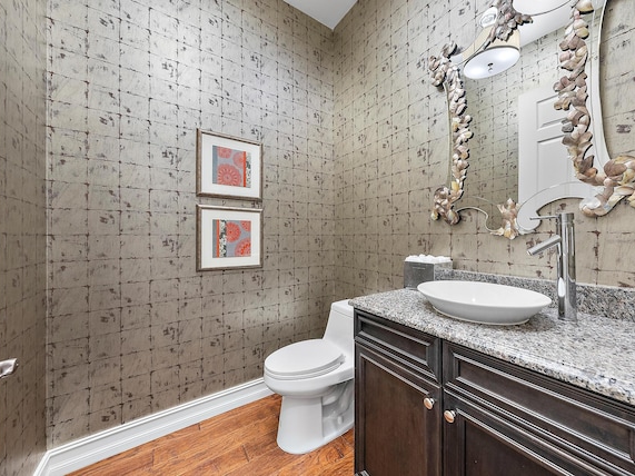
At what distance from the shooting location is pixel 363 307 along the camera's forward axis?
46.4 inches

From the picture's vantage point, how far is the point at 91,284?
1.52m

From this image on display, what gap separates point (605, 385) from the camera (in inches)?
20.8

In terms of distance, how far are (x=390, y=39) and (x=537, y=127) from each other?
47.4 inches

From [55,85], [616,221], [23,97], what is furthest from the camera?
[55,85]

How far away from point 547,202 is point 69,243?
2277mm

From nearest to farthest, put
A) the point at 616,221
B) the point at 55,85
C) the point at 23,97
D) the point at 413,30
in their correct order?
the point at 616,221, the point at 23,97, the point at 55,85, the point at 413,30

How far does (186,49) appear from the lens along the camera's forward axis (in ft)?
5.80

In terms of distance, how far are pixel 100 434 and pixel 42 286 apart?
846 millimetres

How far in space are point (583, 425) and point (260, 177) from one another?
195 centimetres

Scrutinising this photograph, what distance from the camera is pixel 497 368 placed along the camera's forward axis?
73cm

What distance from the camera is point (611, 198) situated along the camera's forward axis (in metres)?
0.95

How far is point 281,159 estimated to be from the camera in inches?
84.2

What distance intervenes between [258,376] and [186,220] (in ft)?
4.00

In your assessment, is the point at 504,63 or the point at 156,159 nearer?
the point at 504,63

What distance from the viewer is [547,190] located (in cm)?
113

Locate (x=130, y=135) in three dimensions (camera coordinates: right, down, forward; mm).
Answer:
(-1056, -585, 1612)

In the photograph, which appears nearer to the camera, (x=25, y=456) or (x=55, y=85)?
(x=25, y=456)

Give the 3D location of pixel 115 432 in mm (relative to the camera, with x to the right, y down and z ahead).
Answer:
(-1101, 1060, 1555)

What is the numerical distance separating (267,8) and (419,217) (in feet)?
6.25

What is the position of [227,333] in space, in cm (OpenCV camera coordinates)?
(-61, 65, 192)

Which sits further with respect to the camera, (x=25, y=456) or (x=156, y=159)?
(x=156, y=159)

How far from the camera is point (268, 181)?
2079 millimetres
